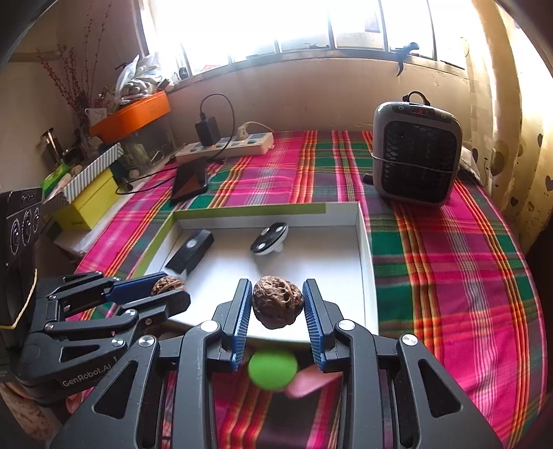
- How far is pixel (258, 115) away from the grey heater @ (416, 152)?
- Looks like 46.4 centimetres.
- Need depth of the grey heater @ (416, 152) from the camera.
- I'd say 19.6 centimetres.
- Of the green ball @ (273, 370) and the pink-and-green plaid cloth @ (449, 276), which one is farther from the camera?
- The pink-and-green plaid cloth.
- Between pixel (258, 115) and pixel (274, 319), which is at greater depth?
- That would be pixel (258, 115).
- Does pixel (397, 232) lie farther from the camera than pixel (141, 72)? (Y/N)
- N
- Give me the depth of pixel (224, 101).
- Estimated at 52.3 centimetres.
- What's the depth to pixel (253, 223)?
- It's about 26.2 centimetres away.
